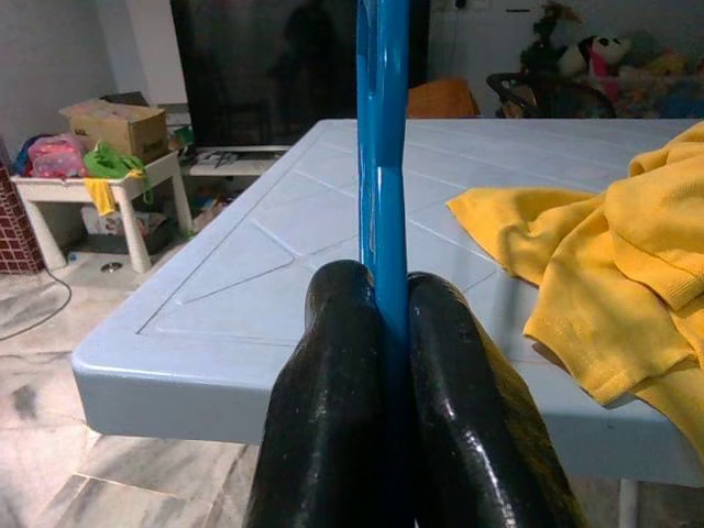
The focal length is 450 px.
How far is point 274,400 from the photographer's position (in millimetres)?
65

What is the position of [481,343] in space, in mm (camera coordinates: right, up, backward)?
(20, -13, -69)

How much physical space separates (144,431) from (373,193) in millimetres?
204

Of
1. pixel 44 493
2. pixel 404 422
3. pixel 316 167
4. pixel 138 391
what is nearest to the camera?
pixel 404 422

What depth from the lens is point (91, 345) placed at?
0.758 feet

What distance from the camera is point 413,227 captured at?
385 mm

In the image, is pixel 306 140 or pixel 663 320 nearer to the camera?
pixel 663 320

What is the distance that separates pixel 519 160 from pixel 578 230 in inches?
12.43

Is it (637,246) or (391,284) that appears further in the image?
(637,246)

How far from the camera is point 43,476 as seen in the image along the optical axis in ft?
3.334

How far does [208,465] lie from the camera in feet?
3.365

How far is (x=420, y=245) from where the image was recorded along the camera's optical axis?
350mm

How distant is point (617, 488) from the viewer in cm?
94.0

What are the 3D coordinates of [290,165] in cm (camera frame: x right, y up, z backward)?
(-8.4, 13.0, -59.1)

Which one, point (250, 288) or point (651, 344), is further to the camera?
point (250, 288)

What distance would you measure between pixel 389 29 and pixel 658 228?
24.4 cm

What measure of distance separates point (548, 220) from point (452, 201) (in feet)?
0.290

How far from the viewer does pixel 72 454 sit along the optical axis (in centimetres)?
106.9

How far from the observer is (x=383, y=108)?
8.2 cm

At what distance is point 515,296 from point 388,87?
224mm

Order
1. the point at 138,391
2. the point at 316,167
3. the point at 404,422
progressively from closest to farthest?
the point at 404,422 → the point at 138,391 → the point at 316,167

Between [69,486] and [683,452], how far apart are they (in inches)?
46.98

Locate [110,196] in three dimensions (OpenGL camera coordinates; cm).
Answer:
(-94.7, 25.9, -172.0)
